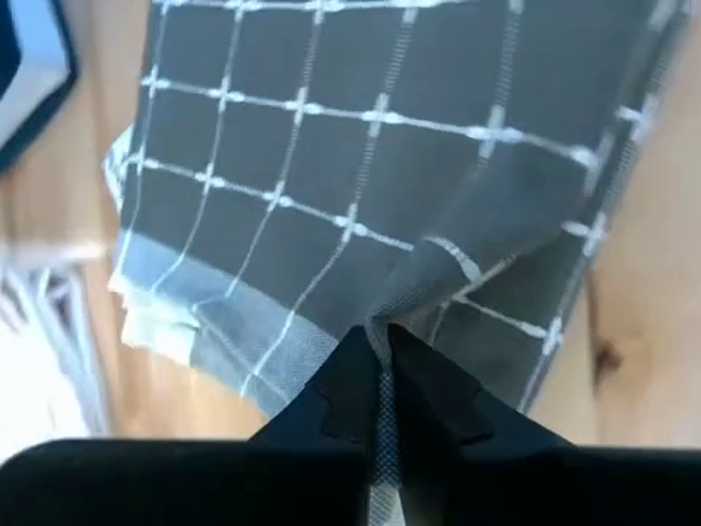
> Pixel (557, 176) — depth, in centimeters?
Approx. 11.2 cm.
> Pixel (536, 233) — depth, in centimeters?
Approx. 11.1 cm.
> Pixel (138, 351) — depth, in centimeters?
Approx. 24.9 cm.
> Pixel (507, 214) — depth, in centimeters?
Approx. 11.2 cm.
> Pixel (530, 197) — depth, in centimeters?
Approx. 11.3 cm.
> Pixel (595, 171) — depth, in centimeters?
Approx. 11.2 cm.
